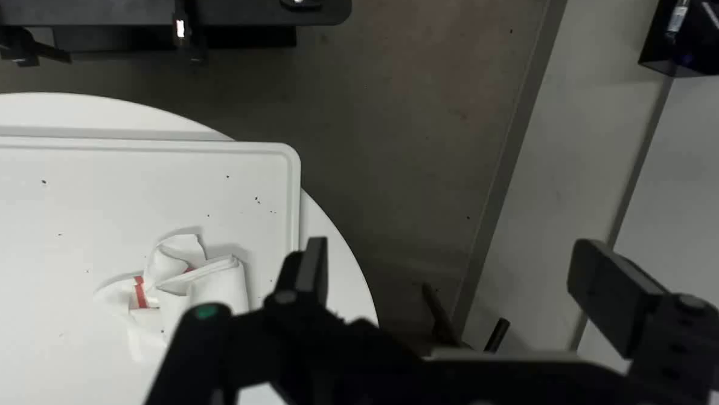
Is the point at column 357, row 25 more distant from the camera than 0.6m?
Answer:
Yes.
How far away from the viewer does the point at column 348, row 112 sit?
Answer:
Roughly 1.41m.
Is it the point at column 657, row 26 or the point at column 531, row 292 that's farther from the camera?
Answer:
The point at column 531, row 292.
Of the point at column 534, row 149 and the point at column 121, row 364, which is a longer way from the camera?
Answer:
The point at column 534, row 149.
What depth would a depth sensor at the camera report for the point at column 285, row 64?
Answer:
Roughly 1.34m.
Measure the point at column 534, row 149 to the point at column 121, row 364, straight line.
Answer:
Roughly 1.20m.
